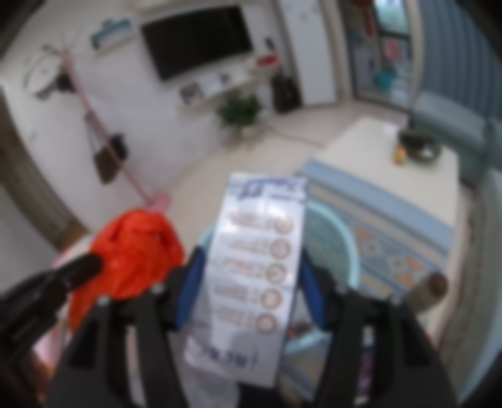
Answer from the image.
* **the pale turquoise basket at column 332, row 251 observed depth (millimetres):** 310
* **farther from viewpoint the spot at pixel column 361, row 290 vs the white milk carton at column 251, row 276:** spot at pixel column 361, row 290
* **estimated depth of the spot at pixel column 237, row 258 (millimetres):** 105
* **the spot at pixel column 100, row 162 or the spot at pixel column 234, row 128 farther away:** spot at pixel column 234, row 128
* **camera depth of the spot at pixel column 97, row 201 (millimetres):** 1355
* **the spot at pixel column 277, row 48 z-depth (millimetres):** 1804
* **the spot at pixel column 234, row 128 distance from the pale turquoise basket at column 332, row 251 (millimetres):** 1911
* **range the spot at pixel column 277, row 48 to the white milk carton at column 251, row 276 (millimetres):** 2622
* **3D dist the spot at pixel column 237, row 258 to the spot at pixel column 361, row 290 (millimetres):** 465
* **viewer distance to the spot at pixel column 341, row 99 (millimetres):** 2253
